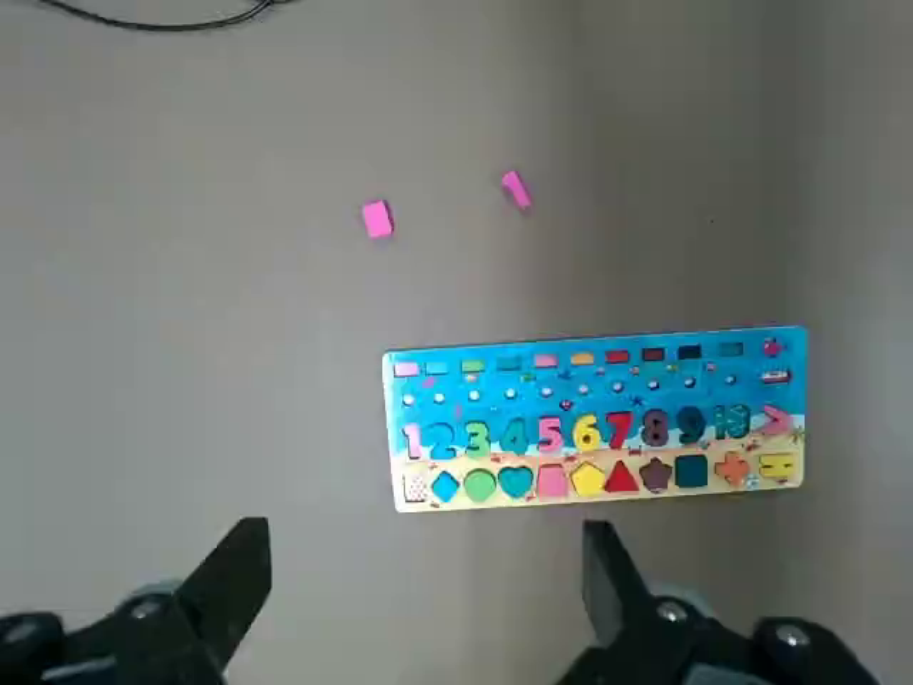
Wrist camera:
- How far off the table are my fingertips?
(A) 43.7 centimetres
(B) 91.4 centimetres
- A
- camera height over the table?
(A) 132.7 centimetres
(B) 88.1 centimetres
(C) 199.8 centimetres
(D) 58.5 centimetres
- D
